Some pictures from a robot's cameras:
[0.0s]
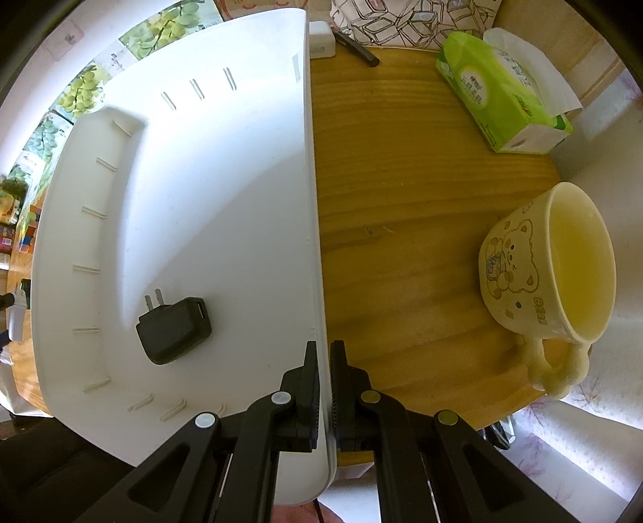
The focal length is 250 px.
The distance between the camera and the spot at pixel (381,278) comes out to 19 centimetres.
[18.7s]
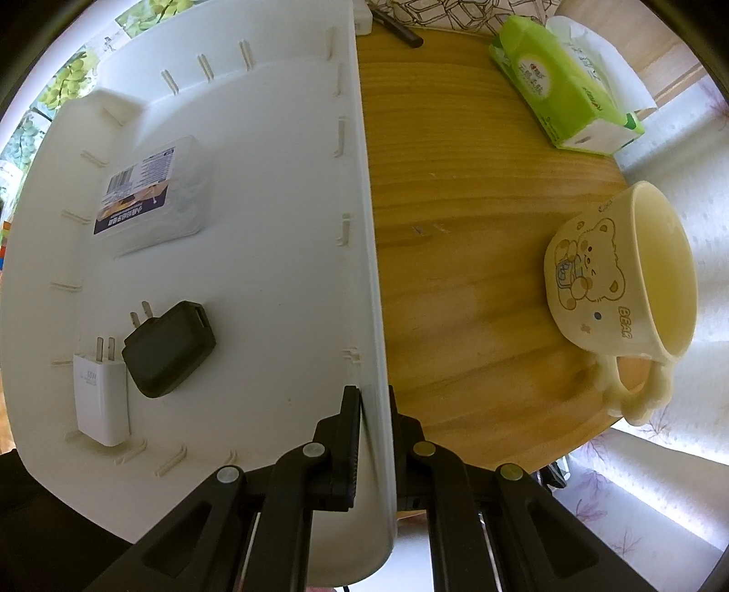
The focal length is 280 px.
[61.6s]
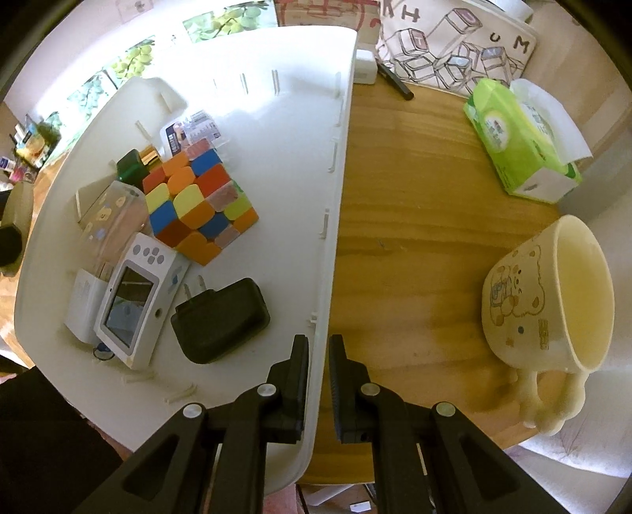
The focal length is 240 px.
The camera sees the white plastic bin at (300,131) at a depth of 44 centimetres.
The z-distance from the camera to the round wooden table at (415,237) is 39 centimetres.
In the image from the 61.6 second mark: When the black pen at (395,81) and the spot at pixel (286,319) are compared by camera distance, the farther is the black pen at (395,81).
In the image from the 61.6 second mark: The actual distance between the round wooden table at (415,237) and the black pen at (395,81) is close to 49 centimetres.
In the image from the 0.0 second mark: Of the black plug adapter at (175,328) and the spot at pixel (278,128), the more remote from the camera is the spot at pixel (278,128).
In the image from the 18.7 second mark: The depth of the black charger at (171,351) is 13 centimetres.
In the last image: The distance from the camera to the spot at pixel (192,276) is 37 centimetres.
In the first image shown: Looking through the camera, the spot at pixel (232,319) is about 17 centimetres away.
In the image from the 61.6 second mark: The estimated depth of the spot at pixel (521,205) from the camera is 41 centimetres.
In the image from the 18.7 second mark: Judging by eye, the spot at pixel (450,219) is 18 centimetres from the camera.
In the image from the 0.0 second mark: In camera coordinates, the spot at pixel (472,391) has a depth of 18 centimetres.
